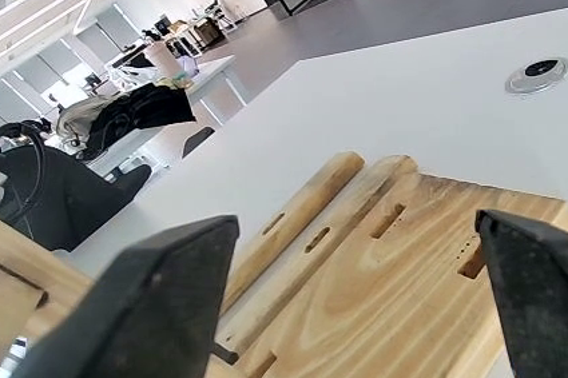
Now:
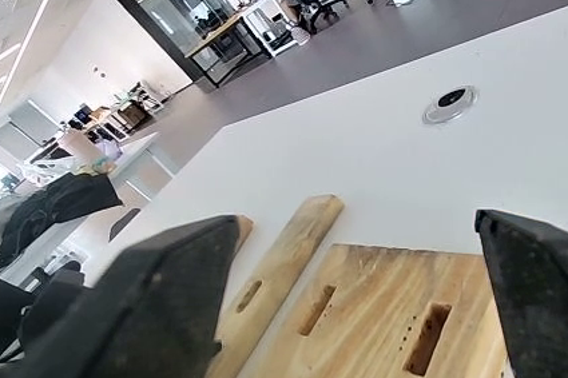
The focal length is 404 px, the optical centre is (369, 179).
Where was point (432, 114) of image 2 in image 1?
[516, 82]
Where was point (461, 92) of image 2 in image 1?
[553, 63]
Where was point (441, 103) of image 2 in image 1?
[528, 72]
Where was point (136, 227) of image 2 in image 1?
[208, 144]
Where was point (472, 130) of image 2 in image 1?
[558, 108]
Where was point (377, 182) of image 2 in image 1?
[446, 145]
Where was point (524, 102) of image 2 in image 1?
out of view
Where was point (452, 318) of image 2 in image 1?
hidden
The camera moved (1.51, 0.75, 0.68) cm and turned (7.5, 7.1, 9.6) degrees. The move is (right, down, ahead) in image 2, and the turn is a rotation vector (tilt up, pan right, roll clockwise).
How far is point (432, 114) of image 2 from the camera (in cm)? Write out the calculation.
In image 1: (516, 82)
Lens distortion: small
Without the rotation = (516, 82) rotated by (-7.5, -7.1, -9.6) degrees = (446, 121)
Disparity in x = 446 - 432 = 14 px
Pixels from centre = 446 - 369 = 77 px
Depth = (focal length * move right - pixels from centre * move ahead) / disparity = (404 * 1.51 - 77 * 0.68) / 14 = (610.04 - 52.36) / 14 = 557.68 / 14 = 39.8 cm
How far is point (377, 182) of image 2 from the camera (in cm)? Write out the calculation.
In image 1: (446, 145)
Lens distortion: small
Without the rotation = (446, 145) rotated by (-7.5, -7.1, -9.6) degrees = (393, 190)
Disparity in x = 393 - 377 = 16 px
Pixels from centre = 393 - 369 = 24 px
Depth = (focal length * move right - pixels from centre * move ahead) / disparity = (404 * 1.51 - 24 * 0.68) / 16 = (610.04 - 16.32) / 16 = 593.72 / 16 = 37.1 cm
